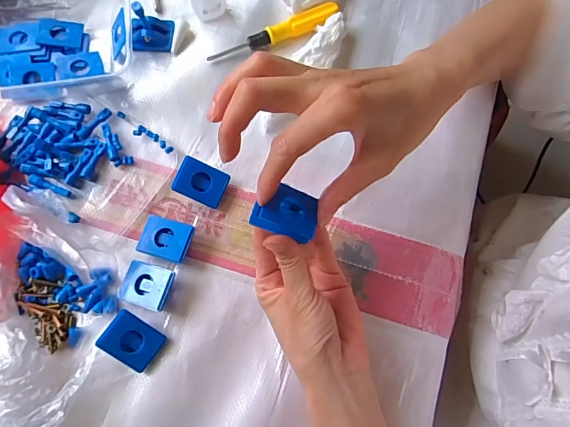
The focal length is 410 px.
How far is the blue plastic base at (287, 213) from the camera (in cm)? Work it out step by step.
Edge pixels: (255, 203), (316, 226)
Real size ≈ 4.6 cm
Size in the image = √((316 − 255)² + (226 − 203)²) = 65 px
Depth = focal length × real size / size in the image = 410 × 4.6 / 65 = 29.0 cm
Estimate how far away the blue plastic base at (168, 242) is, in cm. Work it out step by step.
Edge pixels: (141, 233), (189, 247)
Real size ≈ 4.3 cm
Size in the image = √((189 − 141)² + (247 − 233)²) = 50 px
Depth = focal length × real size / size in the image = 410 × 4.3 / 50 = 35.3 cm
